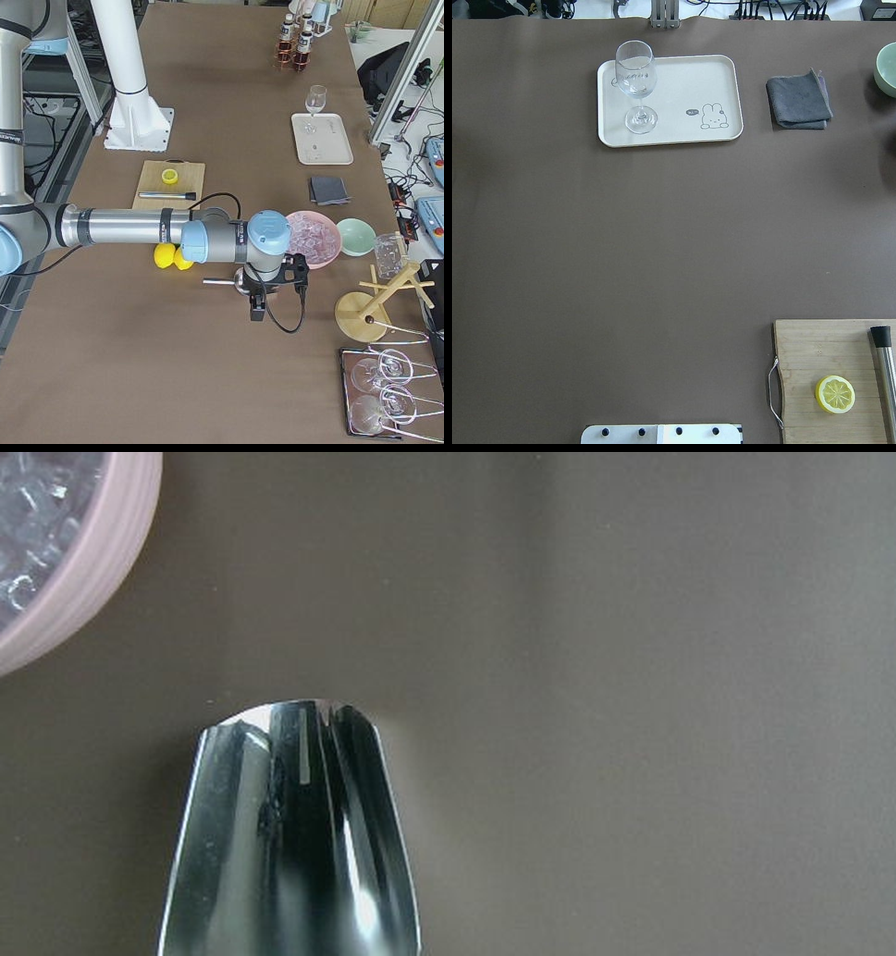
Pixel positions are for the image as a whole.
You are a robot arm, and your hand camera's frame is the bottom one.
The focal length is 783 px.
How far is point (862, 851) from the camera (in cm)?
32.8
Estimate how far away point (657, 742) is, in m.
0.327
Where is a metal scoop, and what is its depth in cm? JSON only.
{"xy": [288, 896], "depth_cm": 30.2}
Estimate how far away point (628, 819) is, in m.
0.327
